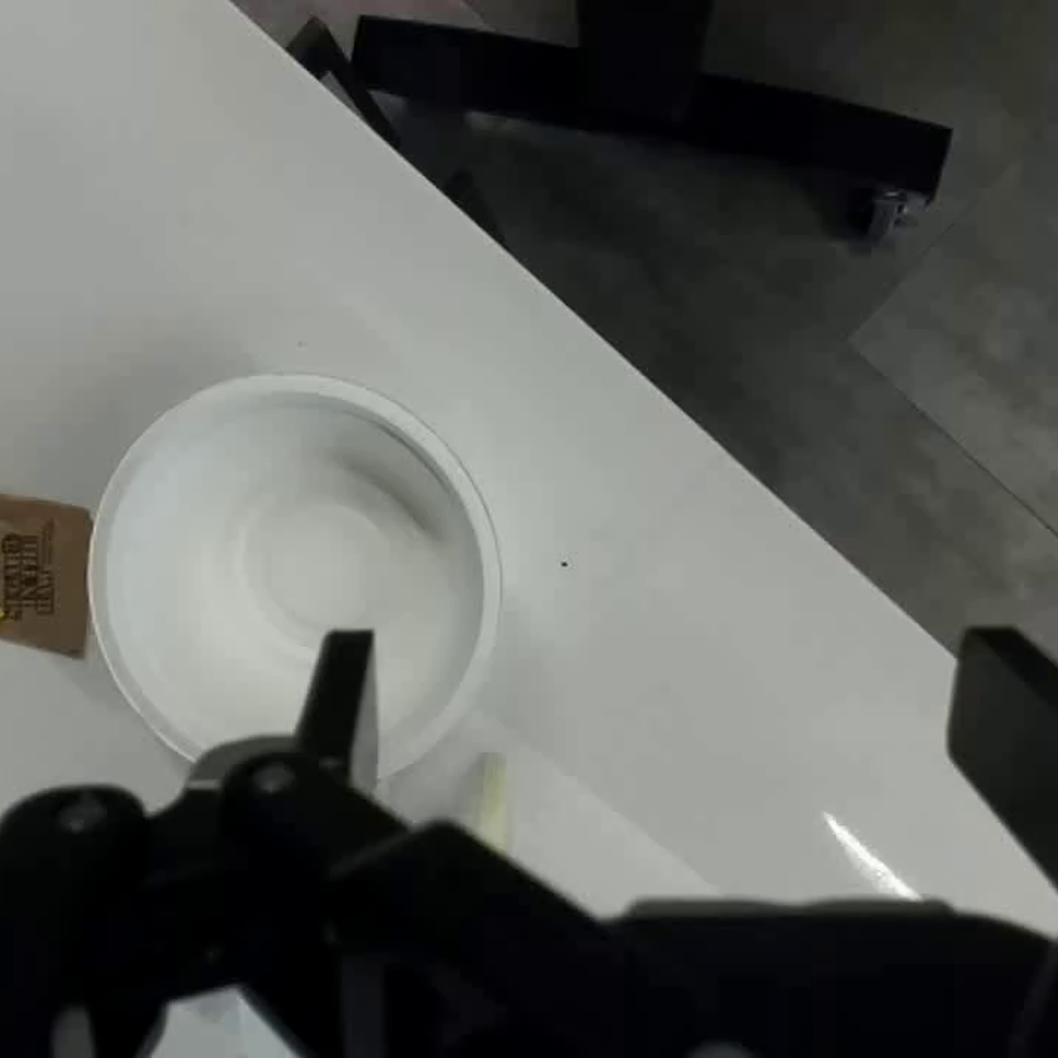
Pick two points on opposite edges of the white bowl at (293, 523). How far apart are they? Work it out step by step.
True size ≈ 15.3 cm
Opposite edges: (93, 553), (499, 587)
Size in the image = √((499 - 93)² + (587 - 553)²) = 407 px
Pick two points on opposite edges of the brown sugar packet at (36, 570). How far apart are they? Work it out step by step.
True size ≈ 6.3 cm
Opposite edges: (34, 646), (39, 500)
Size in the image = √((39 - 34)² + (646 - 500)²) = 146 px
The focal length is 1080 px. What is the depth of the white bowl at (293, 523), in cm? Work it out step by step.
Depth = focal length · true size / size in the image = 1080 · 15.3 / 407 = 40.6 cm
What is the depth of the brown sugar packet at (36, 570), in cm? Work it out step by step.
Depth = focal length · true size / size in the image = 1080 · 6.3 / 146 = 46.6 cm
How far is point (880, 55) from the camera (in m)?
1.209
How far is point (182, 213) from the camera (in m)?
0.443
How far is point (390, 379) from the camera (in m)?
0.439
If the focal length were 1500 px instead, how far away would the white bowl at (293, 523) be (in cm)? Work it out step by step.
Depth = focal length · true size / size in the image = 1500 · 15.3 / 407 = 56.4 cm
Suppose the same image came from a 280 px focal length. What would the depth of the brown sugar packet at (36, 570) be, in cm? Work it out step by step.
Depth = focal length · true size / size in the image = 280 · 6.3 / 146 = 12.1 cm
